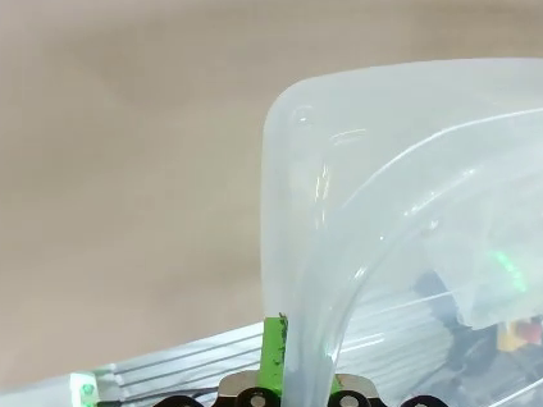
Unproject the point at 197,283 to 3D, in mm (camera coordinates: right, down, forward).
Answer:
(-64, 69, 397)

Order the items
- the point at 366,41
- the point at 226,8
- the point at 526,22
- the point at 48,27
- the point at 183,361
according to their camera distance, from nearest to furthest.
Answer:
the point at 48,27, the point at 226,8, the point at 366,41, the point at 526,22, the point at 183,361

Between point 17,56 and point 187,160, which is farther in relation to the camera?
point 187,160

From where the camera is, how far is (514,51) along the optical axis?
38.5cm

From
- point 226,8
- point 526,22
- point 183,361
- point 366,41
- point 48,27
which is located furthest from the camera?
point 183,361

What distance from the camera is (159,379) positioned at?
2.062ft

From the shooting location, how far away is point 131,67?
0.962 feet

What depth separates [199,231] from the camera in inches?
14.64

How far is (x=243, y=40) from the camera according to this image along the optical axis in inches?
12.19

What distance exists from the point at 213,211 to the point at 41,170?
137mm

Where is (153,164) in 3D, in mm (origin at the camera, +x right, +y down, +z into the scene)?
(-86, -29, 332)

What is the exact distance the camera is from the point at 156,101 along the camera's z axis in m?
0.31

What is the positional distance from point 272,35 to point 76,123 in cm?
14.9

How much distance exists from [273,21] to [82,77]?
13.5cm

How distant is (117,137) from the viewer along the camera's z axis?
0.31m

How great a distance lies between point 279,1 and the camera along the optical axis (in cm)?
30.3

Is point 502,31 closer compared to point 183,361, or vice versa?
point 502,31

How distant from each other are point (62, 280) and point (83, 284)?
1.9 cm

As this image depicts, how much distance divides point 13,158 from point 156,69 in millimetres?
119

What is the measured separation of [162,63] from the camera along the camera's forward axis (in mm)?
299

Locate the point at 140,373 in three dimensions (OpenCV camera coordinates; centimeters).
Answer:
(-18.8, 24.0, 61.4)

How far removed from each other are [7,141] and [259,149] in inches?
7.36

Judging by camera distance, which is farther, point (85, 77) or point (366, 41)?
point (366, 41)
